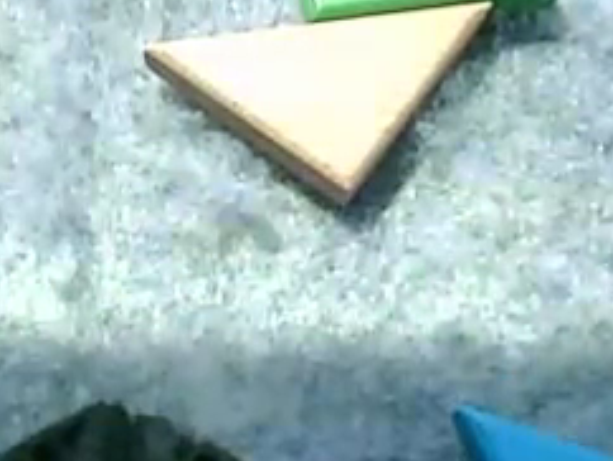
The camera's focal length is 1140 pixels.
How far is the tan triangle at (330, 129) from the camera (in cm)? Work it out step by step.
True span ≈ 2.5 cm
Endpoints: (317, 24), (339, 200)
Apparent span = √((339 − 317)² + (200 − 24)²) = 177 px
Distance from the camera = focal length × true span ÷ apparent span = 1140 × 2.5 ÷ 177 = 16.1 cm
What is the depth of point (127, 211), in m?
0.16
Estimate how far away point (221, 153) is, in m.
0.16
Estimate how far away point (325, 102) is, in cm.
15.4
